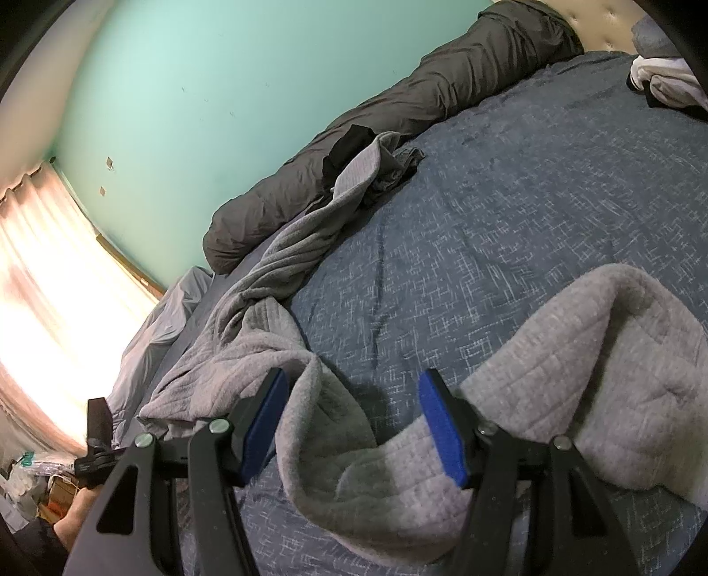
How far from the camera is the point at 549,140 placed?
25.8cm

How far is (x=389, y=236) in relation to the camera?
1.238 feet

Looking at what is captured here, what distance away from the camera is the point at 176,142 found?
1031 millimetres

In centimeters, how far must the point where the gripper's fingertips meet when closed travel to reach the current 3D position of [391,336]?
11.8

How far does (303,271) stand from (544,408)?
1.371ft

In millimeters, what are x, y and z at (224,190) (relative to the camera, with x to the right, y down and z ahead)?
(-676, -593, 1222)

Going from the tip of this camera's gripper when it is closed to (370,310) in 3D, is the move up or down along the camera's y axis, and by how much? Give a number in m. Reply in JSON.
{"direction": "up", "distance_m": 0.030}

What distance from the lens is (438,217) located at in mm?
323

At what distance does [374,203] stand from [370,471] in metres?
0.503

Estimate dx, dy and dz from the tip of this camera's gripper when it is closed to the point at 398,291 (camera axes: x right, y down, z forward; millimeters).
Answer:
(45, -49, 149)

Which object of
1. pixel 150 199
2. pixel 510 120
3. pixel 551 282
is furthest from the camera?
pixel 150 199

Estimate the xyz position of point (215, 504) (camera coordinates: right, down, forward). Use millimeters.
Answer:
(-32, 46, 44)

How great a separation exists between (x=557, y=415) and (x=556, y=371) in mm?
19

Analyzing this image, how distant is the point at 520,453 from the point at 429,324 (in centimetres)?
16.0

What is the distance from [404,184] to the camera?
0.496 meters

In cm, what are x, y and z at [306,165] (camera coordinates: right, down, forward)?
(-16.7, -48.9, 86.4)

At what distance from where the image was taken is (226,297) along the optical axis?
0.407 meters

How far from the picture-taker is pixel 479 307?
197mm

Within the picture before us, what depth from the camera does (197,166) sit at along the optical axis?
1132 millimetres

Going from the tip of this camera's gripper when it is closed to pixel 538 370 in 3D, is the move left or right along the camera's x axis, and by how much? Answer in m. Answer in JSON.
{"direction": "right", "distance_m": 0.077}

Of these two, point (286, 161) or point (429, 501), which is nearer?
point (429, 501)

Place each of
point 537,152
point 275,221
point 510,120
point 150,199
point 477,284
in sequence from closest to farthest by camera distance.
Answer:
point 477,284
point 537,152
point 510,120
point 275,221
point 150,199

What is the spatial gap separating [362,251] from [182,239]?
1.556 meters

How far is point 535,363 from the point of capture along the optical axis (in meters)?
0.096

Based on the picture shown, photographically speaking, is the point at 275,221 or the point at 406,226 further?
the point at 275,221

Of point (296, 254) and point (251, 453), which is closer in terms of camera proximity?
point (251, 453)

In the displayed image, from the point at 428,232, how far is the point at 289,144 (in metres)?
1.033
